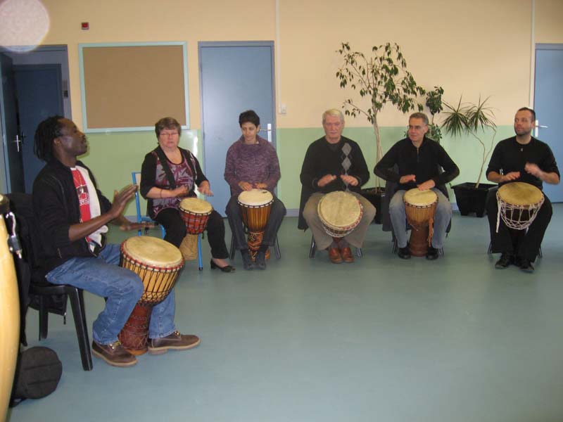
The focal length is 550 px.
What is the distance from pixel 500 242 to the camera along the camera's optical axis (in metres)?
4.19

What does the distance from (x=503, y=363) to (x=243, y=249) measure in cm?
230

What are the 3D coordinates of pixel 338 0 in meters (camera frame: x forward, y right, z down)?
(6.68, 0.69, -2.55)

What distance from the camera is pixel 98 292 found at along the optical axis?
2.47 metres

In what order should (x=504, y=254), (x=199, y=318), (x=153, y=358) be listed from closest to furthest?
(x=153, y=358), (x=199, y=318), (x=504, y=254)

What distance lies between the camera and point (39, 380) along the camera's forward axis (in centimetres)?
225

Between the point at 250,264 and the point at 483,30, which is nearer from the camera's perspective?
the point at 250,264

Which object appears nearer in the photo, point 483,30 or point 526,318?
point 526,318

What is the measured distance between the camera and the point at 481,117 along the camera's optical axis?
6941 mm

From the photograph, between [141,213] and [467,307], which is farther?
[141,213]

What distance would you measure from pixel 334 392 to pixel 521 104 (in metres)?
6.16

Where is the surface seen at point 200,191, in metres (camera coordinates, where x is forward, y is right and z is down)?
(4.14, -0.61, -0.15)

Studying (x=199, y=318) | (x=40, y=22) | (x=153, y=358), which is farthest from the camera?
(x=40, y=22)

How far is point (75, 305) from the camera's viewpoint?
250 cm

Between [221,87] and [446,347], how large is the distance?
15.7 feet

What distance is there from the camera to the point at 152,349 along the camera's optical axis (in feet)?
8.93

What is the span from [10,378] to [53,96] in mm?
6865

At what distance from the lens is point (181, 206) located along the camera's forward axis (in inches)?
154

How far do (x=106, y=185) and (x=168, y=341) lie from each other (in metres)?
4.35

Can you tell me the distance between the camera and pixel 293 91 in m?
6.76

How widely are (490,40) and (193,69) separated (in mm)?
3777

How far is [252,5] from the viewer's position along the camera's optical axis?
21.6 feet

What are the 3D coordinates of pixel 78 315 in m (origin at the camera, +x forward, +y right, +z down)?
(2.51, -0.92, 0.48)
